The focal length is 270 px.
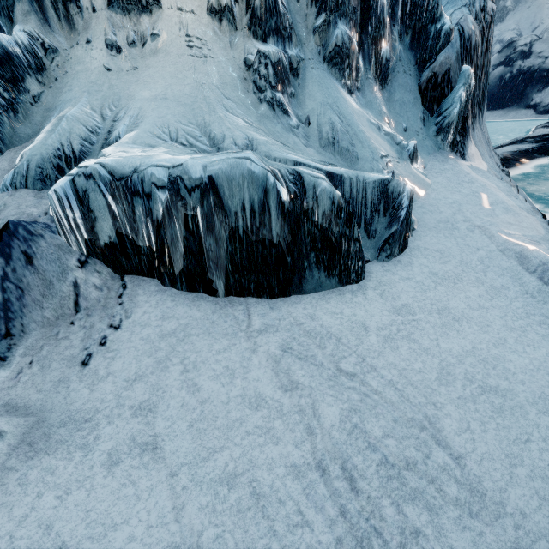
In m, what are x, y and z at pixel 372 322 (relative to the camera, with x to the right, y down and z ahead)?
(1.12, 0.54, 3.14)

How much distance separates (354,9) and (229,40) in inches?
119

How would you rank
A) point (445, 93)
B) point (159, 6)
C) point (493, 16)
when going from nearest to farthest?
point (159, 6)
point (445, 93)
point (493, 16)

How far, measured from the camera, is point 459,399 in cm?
263

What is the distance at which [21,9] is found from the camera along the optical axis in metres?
4.18

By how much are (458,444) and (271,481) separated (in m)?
1.64

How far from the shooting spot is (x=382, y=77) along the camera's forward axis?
6789 millimetres

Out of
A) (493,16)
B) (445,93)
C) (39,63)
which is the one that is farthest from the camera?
(493,16)

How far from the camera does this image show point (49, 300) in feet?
8.52

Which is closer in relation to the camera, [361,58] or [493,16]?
[361,58]

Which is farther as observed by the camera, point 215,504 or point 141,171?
point 141,171

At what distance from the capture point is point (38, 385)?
228 centimetres

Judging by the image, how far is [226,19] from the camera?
493 cm

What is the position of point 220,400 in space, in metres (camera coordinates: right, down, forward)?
(-0.46, 1.08, 2.35)

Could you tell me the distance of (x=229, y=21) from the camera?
495 centimetres

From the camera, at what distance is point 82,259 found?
9.17 ft

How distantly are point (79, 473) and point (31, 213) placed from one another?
2.75 m

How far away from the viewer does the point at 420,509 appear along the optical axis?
2.02 meters

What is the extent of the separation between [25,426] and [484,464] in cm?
365

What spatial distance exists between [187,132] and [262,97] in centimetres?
174

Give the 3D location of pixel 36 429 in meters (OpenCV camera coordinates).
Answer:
(-1.82, 1.18, 2.09)

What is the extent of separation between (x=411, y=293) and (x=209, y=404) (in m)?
2.75

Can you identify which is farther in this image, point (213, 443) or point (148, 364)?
point (148, 364)
